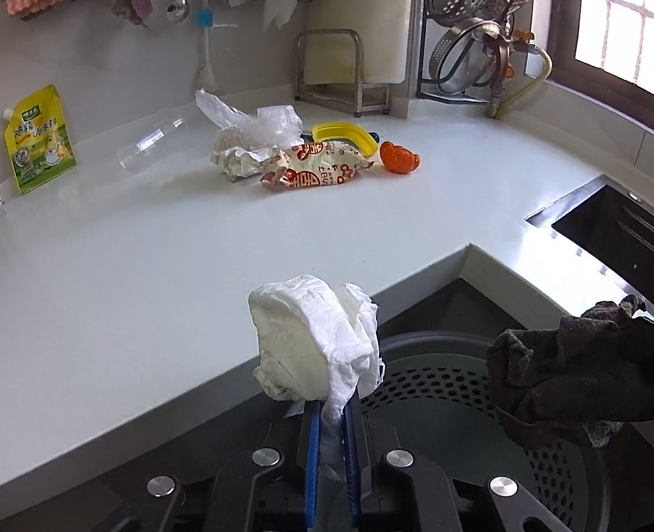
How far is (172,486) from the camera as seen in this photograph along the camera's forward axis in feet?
0.20

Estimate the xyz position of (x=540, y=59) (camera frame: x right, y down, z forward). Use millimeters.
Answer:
(504, -522, 581)

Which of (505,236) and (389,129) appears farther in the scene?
(389,129)

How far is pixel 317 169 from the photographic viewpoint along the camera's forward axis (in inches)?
12.71

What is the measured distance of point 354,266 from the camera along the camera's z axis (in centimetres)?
23.3

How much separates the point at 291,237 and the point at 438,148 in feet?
1.01

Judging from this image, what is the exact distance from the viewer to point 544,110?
0.61 m

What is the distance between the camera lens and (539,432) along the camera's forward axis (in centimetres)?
12.7

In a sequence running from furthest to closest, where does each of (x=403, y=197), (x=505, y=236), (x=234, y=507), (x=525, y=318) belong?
(x=403, y=197), (x=505, y=236), (x=525, y=318), (x=234, y=507)

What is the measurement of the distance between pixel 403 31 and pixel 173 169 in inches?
15.96

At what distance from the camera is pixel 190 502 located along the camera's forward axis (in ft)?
0.21

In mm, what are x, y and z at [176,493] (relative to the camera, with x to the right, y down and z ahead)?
(-36, 51, 59)

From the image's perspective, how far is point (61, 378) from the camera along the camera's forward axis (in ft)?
0.50

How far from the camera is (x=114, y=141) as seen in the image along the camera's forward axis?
1.709 ft

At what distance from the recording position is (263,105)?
0.68 meters

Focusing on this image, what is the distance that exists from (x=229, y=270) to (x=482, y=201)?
0.853 feet

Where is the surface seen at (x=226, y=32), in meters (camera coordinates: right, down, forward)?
(-0.200, -0.477, 0.540)

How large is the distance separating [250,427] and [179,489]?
6.66 inches

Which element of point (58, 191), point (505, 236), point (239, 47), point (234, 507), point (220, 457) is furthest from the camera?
point (239, 47)

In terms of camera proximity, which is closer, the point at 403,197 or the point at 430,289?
the point at 430,289

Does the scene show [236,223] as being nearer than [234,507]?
No

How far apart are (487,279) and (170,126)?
2.013ft

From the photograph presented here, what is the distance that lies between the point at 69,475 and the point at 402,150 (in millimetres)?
405
